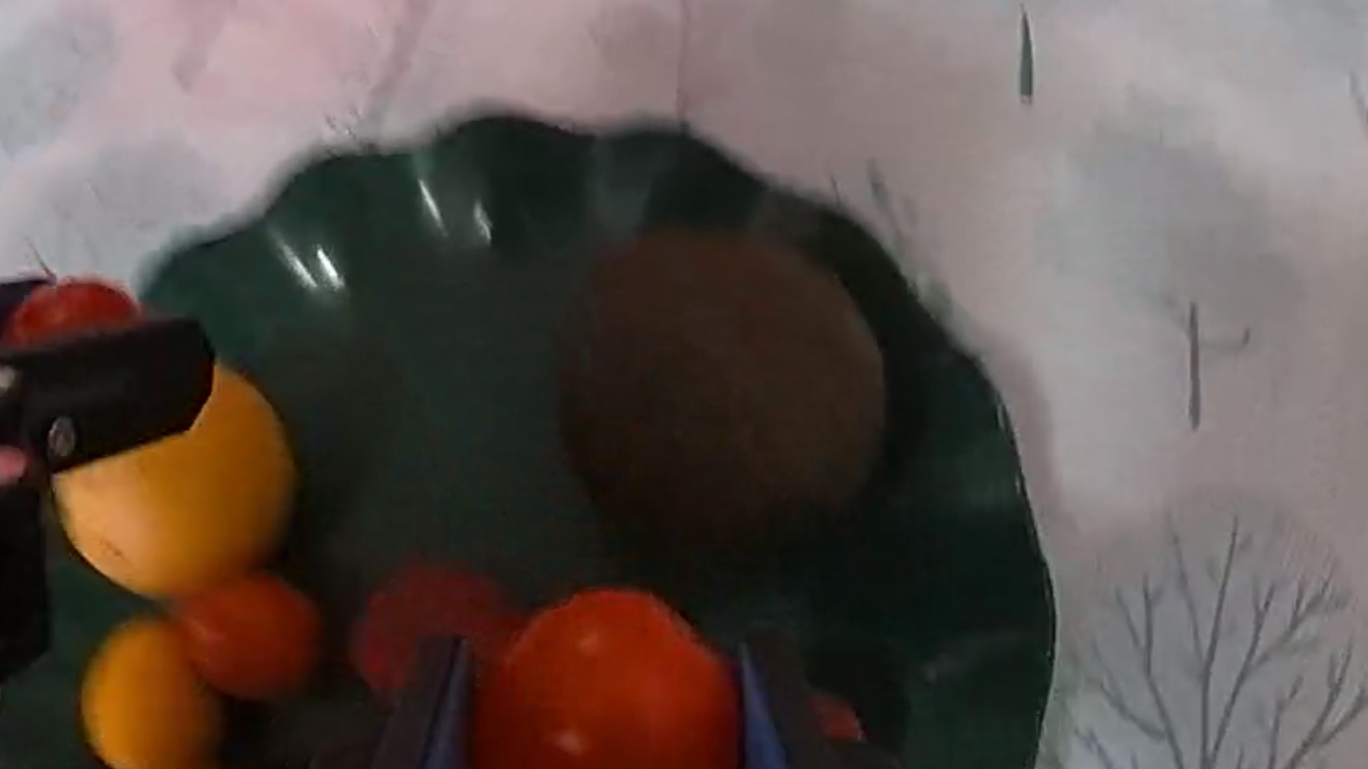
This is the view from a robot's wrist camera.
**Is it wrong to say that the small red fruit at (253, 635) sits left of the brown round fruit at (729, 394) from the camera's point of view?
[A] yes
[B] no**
B

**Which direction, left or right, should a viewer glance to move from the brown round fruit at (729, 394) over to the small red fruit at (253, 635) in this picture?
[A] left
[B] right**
A

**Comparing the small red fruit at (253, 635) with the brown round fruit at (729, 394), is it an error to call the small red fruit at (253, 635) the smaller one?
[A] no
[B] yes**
A

